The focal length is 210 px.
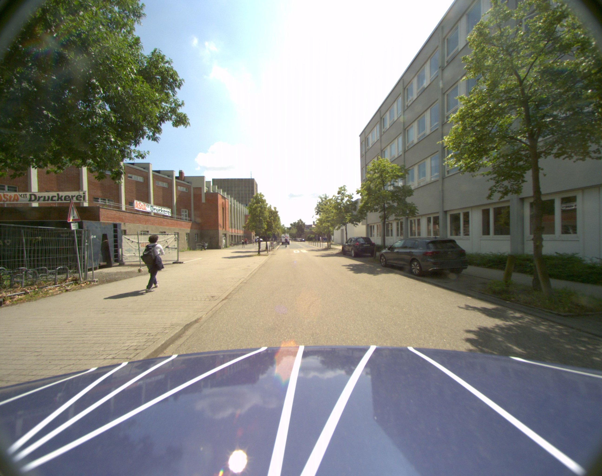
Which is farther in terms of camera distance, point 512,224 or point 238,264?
point 238,264

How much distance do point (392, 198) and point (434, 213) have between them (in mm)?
5484

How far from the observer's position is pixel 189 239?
29771mm

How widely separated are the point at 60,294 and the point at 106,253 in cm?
669

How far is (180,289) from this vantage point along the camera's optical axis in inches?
284

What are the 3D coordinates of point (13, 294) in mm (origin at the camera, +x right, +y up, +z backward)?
(-8232, -1529, -6032)

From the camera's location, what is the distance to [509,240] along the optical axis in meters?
10.3

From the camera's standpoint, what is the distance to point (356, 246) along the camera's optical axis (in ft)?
52.1

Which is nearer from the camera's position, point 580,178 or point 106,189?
point 580,178

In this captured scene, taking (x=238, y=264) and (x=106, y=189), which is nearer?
(x=238, y=264)

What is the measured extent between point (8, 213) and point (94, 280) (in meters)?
13.7

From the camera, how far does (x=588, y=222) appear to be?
760cm

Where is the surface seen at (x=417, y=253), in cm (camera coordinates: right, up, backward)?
(437, -50, -803)

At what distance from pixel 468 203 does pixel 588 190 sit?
16.0ft

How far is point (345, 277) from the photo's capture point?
344 inches

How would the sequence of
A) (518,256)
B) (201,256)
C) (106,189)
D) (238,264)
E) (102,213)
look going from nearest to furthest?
(518,256), (238,264), (102,213), (201,256), (106,189)

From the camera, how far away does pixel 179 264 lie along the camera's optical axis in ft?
45.7

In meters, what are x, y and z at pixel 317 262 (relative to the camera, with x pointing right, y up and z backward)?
(0.98, -1.44, -13.53)

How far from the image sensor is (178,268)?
41.4 feet

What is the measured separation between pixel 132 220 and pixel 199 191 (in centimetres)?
1590

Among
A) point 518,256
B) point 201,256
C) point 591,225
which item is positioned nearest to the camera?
point 591,225

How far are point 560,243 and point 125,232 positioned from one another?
27.0 m

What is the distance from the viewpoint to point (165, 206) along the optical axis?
29104 mm
